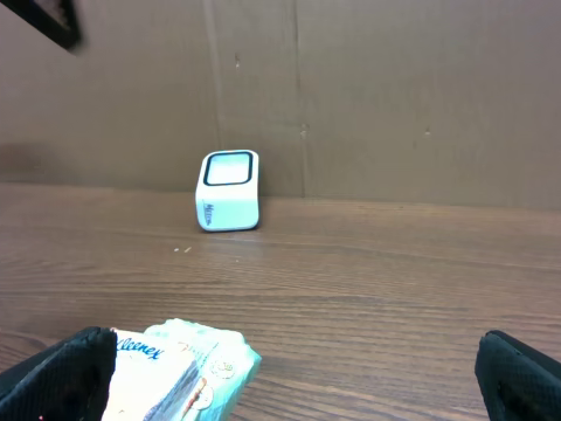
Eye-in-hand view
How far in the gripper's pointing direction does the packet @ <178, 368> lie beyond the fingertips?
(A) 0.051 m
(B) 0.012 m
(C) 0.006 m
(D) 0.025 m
(A) 0.051 m
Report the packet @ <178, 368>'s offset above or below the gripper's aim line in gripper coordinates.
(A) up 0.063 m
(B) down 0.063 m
(B) down 0.063 m
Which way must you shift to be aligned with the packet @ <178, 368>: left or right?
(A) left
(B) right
(A) left
